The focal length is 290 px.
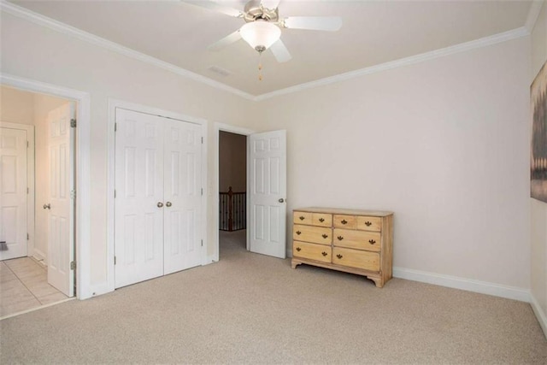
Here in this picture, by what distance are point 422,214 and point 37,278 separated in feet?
16.0

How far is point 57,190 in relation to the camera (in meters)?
3.29

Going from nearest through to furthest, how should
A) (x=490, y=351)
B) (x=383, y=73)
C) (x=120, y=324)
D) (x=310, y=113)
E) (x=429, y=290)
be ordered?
(x=490, y=351)
(x=120, y=324)
(x=429, y=290)
(x=383, y=73)
(x=310, y=113)

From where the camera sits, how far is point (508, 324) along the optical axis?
2463 millimetres

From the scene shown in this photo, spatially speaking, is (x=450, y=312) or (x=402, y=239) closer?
(x=450, y=312)

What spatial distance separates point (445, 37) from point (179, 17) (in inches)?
108

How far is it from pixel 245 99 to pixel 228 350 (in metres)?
4.03

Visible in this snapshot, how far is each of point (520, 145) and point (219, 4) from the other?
321 centimetres

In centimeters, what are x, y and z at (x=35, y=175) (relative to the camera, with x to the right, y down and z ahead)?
(-384, -11, 465)

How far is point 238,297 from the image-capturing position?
3.03 metres

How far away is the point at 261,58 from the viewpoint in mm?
3586

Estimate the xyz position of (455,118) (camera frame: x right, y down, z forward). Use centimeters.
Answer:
(211, -74, 333)

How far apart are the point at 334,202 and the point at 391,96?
165cm

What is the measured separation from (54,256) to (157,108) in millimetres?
2119

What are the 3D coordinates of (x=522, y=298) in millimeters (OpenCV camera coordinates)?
(2549, 1189, 2945)

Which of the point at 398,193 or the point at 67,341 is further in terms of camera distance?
the point at 398,193

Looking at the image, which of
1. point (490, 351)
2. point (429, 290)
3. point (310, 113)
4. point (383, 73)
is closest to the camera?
point (490, 351)

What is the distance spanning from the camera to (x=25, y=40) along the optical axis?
2.65 metres

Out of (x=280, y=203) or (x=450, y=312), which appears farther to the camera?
(x=280, y=203)

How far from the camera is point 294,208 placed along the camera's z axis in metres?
4.74

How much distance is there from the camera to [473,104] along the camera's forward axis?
10.6ft

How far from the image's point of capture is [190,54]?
11.5ft

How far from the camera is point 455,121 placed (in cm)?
333
